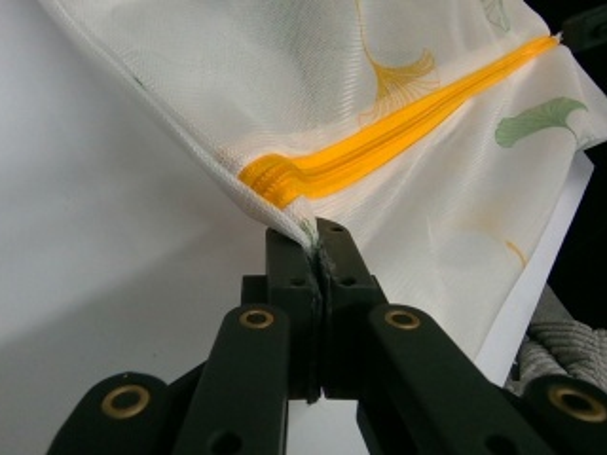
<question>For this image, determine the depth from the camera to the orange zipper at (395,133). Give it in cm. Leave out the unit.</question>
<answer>21</answer>
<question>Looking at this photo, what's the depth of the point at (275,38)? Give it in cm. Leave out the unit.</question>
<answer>19</answer>
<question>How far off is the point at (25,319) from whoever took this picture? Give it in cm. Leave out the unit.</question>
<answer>10</answer>
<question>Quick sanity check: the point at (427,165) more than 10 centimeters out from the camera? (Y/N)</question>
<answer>Y</answer>
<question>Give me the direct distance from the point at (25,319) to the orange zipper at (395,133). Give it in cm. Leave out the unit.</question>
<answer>18</answer>
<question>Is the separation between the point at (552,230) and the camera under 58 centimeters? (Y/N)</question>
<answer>Y</answer>
